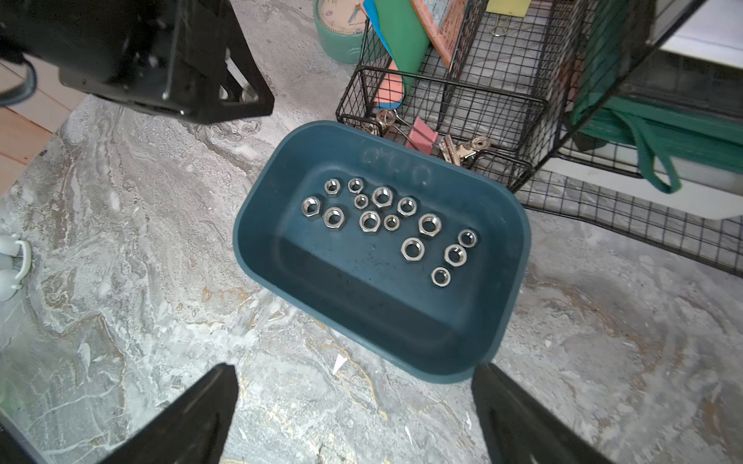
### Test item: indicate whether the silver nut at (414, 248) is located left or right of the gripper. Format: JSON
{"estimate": "right"}

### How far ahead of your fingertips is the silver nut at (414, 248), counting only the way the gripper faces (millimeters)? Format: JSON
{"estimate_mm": 183}

